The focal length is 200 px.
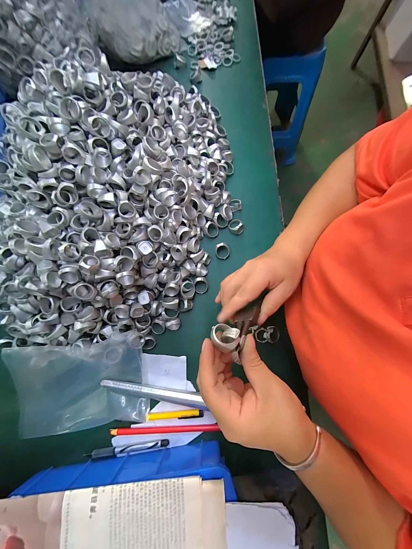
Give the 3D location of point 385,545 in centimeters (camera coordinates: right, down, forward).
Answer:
(15.3, 23.1, 15.9)

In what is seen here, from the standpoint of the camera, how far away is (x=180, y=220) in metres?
0.341

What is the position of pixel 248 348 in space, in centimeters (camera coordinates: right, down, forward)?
(4.2, 7.3, 19.4)

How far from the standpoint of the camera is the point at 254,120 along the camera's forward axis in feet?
1.420

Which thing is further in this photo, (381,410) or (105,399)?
(105,399)

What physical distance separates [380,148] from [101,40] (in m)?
0.583

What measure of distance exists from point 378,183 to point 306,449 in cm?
28.6

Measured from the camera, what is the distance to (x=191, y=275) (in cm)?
35.5

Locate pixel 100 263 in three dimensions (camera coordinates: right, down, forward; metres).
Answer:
(-0.142, -0.013, 0.281)

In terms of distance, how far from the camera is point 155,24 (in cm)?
42.2

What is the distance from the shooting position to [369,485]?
174 mm

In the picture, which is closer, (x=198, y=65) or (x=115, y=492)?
(x=115, y=492)

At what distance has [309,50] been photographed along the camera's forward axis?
2.366 feet

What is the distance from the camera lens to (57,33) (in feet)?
1.209

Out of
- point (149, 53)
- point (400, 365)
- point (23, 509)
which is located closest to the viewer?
point (400, 365)

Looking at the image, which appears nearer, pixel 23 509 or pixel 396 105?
pixel 23 509

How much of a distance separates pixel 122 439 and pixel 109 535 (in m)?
0.115

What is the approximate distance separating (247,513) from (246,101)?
2.139 feet

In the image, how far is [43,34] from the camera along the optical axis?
1.170 ft

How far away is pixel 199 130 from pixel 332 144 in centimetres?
121.2

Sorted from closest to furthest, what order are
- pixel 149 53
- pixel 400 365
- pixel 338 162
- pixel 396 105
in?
pixel 400 365
pixel 338 162
pixel 149 53
pixel 396 105

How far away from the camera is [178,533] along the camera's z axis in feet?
0.643

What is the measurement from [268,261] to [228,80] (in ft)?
1.474
